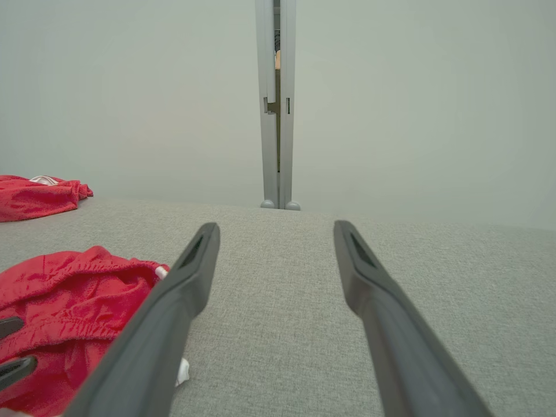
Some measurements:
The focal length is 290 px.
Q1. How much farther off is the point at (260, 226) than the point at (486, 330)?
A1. 15.6 centimeters

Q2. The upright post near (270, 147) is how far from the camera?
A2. 71.0 centimeters

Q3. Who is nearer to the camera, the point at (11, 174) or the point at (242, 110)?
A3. the point at (242, 110)

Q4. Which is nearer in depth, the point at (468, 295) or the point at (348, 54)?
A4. the point at (468, 295)

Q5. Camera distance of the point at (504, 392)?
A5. 20.0 centimeters

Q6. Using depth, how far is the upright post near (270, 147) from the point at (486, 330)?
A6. 56.5 centimeters

